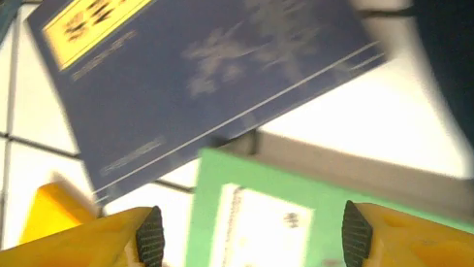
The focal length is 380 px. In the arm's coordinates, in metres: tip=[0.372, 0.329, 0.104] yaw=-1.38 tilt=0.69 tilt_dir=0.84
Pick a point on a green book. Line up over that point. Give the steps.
Green book: pixel (264, 235)
Spot straight below the gripper: (339, 169)
Gap right in the image ≈ -0.035 m
Gap up in the image ≈ -0.032 m
Image right, in the arm's axes = (cos(yaw), sin(yaw)) = (cos(-1.38), sin(-1.38)) = (0.190, -0.982)
Image up, in the arm's axes = (-sin(yaw), cos(yaw)) = (0.982, 0.190)
Move = gap right × image right + gap up × image up = -0.035 × (0.190, -0.982) + (-0.032) × (0.982, 0.190) = (-0.038, 0.028) m
Goal = tip + move = (0.372, 0.329) + (-0.038, 0.028) = (0.334, 0.357) m
Length of the move = √((-0.038)² + 0.028²) = 0.047 m
Lined up before moving (within 0.02 m)? 0.047 ≥ 0.02, so no
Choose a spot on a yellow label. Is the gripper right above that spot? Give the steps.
Yellow label: pixel (105, 5)
Spot straight below the gripper: (339, 169)
Gap right in the image ≈ -0.131 m
Gap up in the image ≈ 0.091 m
Image right, in the arm's axes = (cos(yaw), sin(yaw)) = (cos(-1.38), sin(-1.38)) = (0.190, -0.982)
Image up, in the arm's axes = (-sin(yaw), cos(yaw)) = (0.982, 0.190)
Move = gap right × image right + gap up × image up = -0.131 × (0.190, -0.982) + 0.091 × (0.982, 0.190) = (0.064, 0.146) m
Goal = tip + move = (0.372, 0.329) + (0.064, 0.146) = (0.436, 0.475) m
Length of the move = √(0.064² + 0.146²) = 0.159 m
Lined up (within 0.02 m)? 0.159 ≥ 0.02, so no
